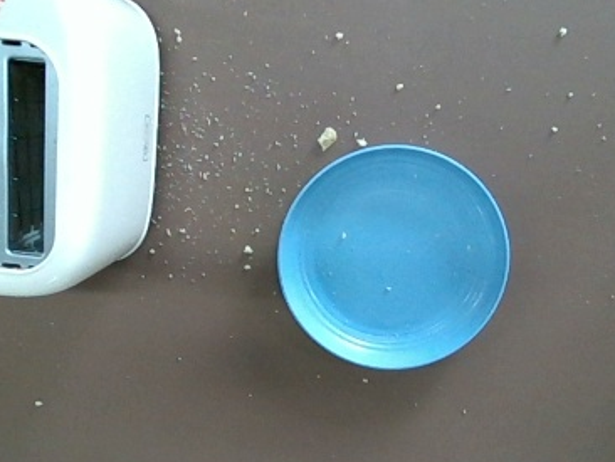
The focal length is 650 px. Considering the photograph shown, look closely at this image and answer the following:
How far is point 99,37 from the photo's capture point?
1.386ft

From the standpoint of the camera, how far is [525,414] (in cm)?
60.7

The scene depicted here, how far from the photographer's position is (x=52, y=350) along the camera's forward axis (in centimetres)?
61.2

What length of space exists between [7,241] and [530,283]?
16.95 inches

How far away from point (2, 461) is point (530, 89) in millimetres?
610

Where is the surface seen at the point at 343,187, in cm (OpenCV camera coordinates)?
(3.1, -3.7, 56.5)

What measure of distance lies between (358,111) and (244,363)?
9.97 inches

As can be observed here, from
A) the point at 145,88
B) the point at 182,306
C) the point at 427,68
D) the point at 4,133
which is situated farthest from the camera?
the point at 182,306

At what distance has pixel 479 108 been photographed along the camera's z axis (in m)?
0.559

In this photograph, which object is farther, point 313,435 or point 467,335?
point 313,435

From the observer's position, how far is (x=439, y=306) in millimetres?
584

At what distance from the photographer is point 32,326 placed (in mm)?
608

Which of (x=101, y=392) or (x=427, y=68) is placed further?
(x=101, y=392)

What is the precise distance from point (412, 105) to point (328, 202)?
10.9 cm

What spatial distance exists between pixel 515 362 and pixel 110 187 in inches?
15.31

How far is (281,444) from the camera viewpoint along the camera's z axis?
62.2 cm

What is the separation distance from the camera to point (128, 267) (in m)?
0.595

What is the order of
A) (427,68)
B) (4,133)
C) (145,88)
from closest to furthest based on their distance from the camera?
(4,133) < (145,88) < (427,68)

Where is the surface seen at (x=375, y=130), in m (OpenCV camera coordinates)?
(0.058, -0.087, 0.565)

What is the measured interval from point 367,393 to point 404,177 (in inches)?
8.11

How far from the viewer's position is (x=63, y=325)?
607 mm

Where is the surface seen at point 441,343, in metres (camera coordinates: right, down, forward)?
(0.118, 0.100, 0.577)
